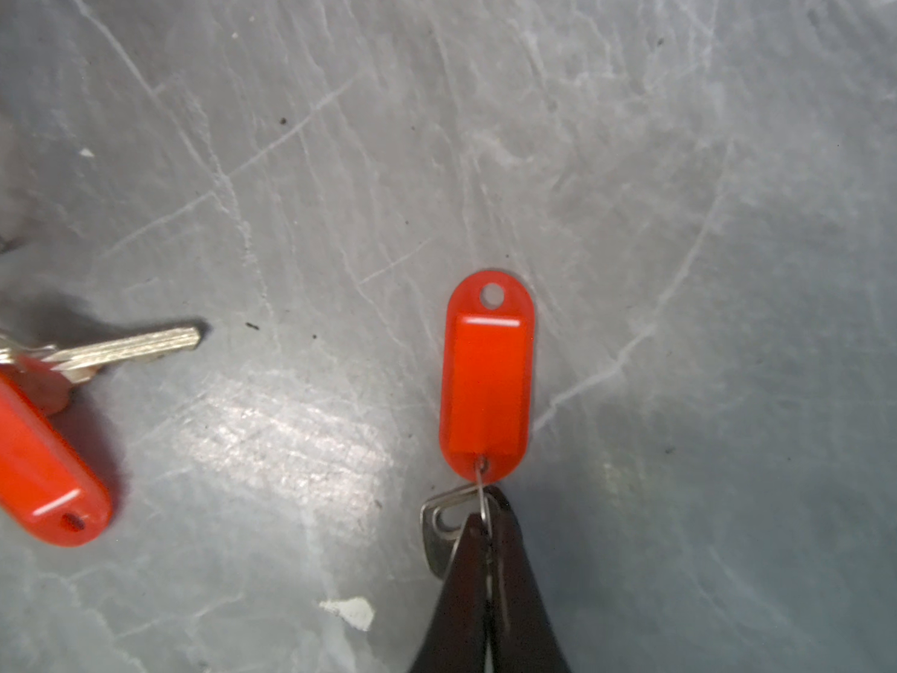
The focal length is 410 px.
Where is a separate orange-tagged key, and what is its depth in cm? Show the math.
Location: (487, 374)
Edges: (443, 374), (531, 379)
Apparent span = sqrt((531 - 443)^2 + (379 - 374)^2) = 88 px
Actual span ≈ 2.2 cm
Depth = focal length * actual span / apparent span = 410 * 2.2 / 88 = 10.3 cm
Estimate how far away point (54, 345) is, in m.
0.092
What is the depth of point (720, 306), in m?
0.104
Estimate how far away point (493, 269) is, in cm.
10.3
